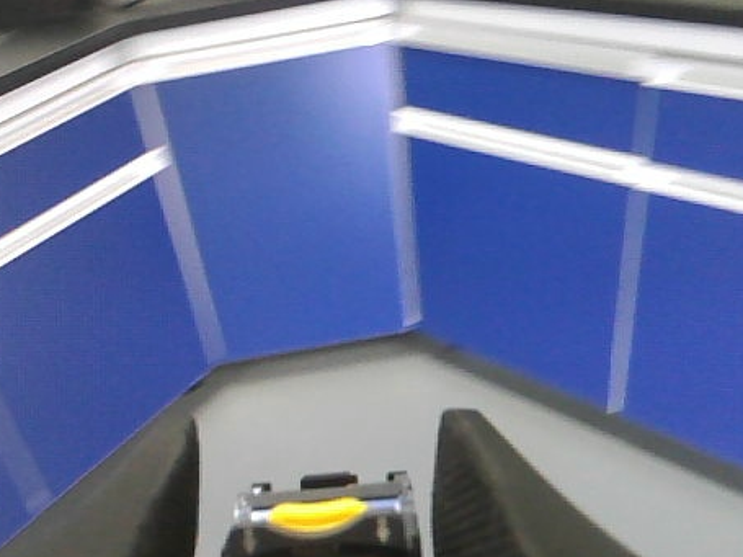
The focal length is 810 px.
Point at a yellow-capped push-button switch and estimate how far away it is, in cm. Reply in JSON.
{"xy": [332, 513], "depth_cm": 14.1}
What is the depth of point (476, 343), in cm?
149.2
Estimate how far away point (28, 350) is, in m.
1.221
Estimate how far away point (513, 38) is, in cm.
109.3
